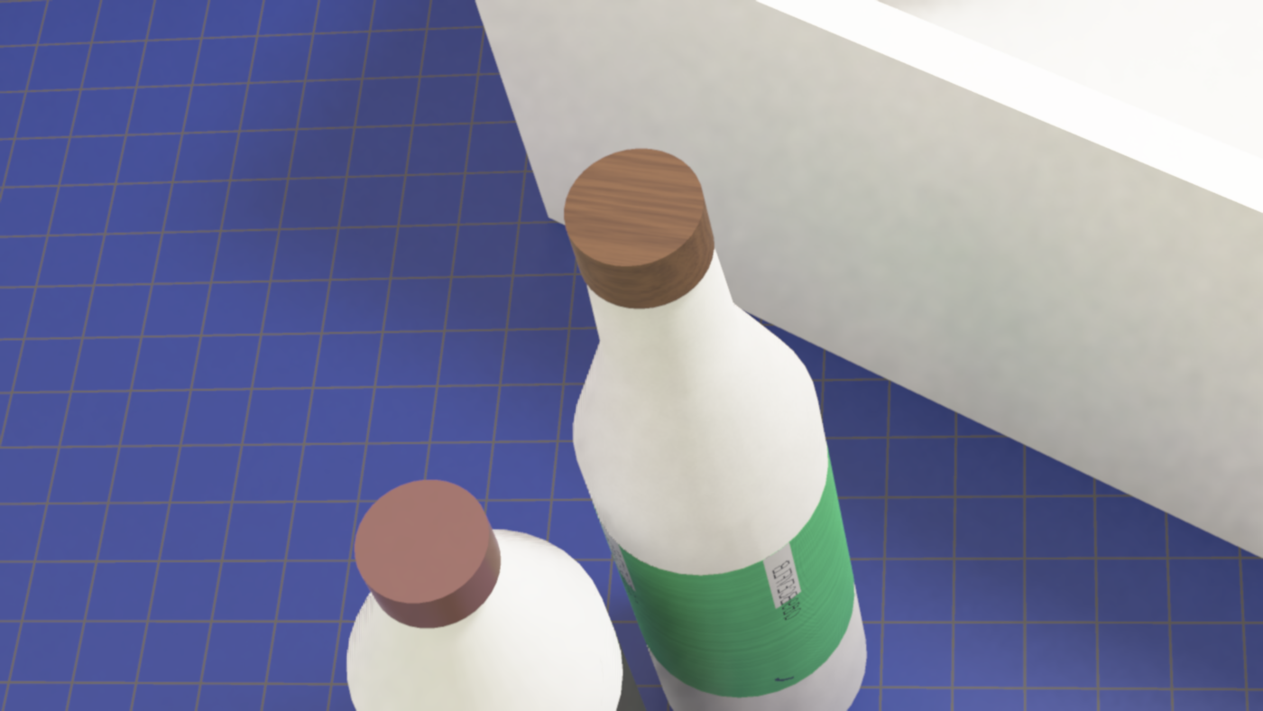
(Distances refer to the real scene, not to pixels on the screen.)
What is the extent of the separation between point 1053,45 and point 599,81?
0.578ft

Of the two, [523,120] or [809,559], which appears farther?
[523,120]

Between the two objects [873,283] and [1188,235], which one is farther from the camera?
[873,283]

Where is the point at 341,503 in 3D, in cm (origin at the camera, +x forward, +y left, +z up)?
(78.6, 8.9, -4.5)

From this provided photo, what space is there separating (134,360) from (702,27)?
0.252m

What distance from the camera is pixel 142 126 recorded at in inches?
34.47

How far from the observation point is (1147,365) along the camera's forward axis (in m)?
0.677

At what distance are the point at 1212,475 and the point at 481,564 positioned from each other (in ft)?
0.804

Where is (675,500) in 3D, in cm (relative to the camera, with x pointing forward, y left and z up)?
(60.0, -1.0, -3.4)

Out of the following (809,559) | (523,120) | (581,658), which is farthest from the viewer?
(523,120)

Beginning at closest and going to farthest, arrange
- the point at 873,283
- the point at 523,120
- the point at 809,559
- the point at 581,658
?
the point at 581,658 → the point at 809,559 → the point at 873,283 → the point at 523,120

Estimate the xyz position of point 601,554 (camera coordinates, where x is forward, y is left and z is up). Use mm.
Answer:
(763, 9, -59)

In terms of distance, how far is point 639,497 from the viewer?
0.603 metres

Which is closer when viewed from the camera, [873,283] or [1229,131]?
[873,283]

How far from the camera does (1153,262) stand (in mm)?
633

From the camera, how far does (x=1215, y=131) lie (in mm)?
801

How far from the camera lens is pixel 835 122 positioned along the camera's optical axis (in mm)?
670

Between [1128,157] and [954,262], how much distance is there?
9.8cm

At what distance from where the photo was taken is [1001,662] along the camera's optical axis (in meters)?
0.725

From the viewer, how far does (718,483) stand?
59.6cm

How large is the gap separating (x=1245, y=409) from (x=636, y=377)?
0.597ft

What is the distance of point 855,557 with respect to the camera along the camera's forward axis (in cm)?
74.9

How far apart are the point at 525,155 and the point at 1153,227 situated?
0.908ft
